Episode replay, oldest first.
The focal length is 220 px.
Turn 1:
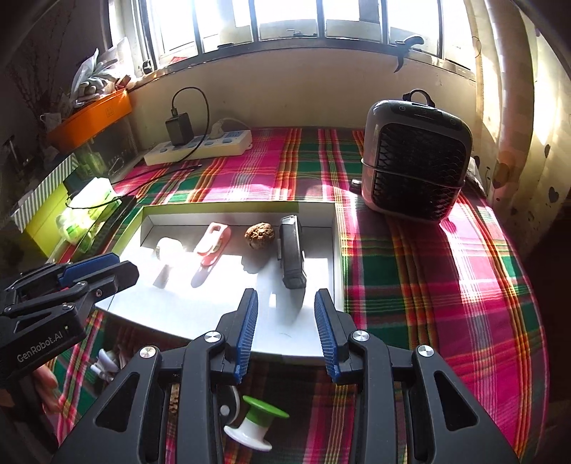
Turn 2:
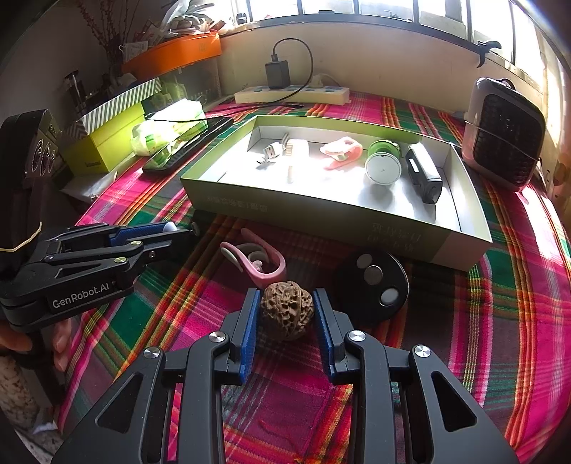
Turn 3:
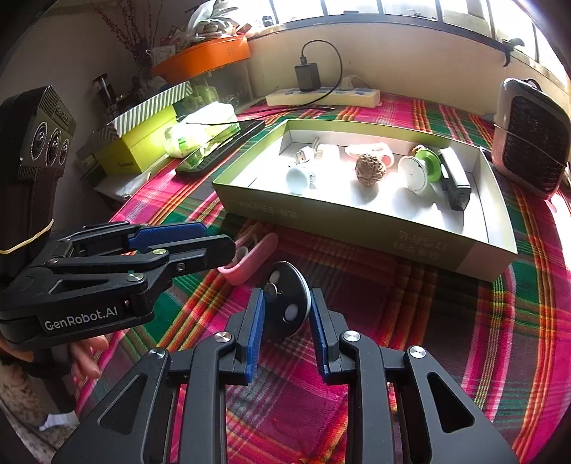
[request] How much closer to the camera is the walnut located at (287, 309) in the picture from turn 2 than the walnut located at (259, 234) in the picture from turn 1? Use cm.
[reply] 10.5
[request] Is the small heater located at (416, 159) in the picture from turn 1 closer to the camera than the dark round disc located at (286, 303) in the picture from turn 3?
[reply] no
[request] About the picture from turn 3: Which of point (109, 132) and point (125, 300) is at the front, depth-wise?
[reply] point (125, 300)
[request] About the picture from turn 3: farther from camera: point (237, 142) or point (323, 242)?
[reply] point (237, 142)
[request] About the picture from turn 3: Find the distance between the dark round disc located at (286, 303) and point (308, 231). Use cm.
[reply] 7.0
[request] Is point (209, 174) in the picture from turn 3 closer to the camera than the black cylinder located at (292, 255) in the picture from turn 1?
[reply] no
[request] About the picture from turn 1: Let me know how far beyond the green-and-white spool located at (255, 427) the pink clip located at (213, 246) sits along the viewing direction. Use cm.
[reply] 10.9
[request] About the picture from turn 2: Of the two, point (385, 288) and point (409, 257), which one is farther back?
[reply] point (409, 257)
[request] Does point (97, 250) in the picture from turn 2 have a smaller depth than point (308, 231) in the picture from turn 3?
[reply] yes
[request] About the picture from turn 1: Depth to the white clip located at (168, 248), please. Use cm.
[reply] 20.1
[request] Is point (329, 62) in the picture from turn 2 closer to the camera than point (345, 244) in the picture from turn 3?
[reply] no
